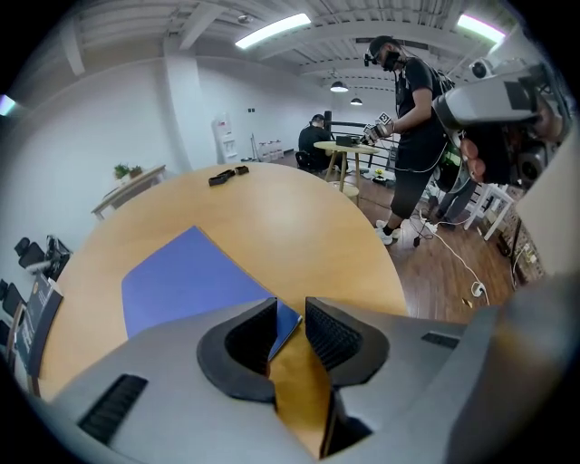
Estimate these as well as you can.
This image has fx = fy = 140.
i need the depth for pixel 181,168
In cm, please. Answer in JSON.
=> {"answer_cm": 201.8}
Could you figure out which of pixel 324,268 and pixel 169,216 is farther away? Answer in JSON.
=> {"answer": "pixel 169,216"}
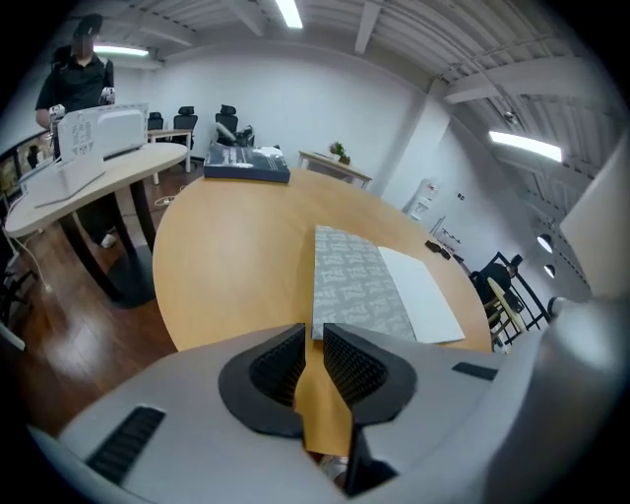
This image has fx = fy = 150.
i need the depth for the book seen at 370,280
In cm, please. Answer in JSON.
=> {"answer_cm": 21.3}
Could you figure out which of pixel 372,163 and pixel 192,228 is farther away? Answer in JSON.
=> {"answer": "pixel 372,163"}
